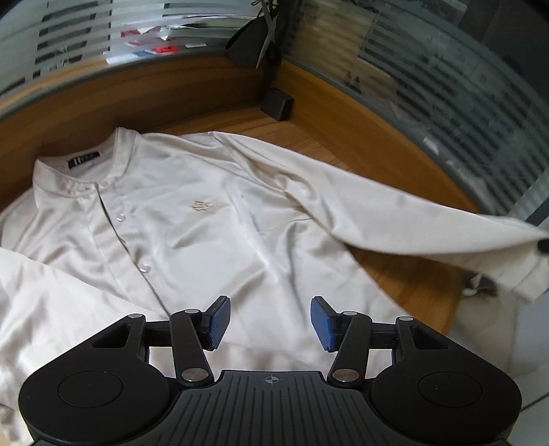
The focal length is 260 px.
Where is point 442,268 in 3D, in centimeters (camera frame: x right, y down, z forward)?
(29.4, 5.8, 37.6)

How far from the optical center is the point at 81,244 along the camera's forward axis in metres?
0.247

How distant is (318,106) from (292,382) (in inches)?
20.02

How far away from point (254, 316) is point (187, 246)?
0.113m

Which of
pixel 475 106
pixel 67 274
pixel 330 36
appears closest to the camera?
pixel 67 274

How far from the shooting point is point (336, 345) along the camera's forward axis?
9.7 centimetres

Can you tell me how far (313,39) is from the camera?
392 millimetres

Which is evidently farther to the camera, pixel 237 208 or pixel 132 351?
pixel 237 208

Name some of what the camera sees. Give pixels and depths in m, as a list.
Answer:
- wooden desk (308, 140): 0.498 m
- small black box (277, 102): 0.495 m
- cream button-up shirt (192, 219): 0.314 m

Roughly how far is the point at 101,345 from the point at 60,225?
288 millimetres

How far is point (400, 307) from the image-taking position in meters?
0.321

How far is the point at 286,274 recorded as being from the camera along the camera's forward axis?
1.002 feet

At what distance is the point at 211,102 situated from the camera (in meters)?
0.450

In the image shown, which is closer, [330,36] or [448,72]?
[448,72]

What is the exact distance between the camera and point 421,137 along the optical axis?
360 mm

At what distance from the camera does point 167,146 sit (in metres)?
0.349

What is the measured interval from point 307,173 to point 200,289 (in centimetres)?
21.4

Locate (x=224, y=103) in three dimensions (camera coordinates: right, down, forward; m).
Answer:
(-0.103, -0.272, 0.474)
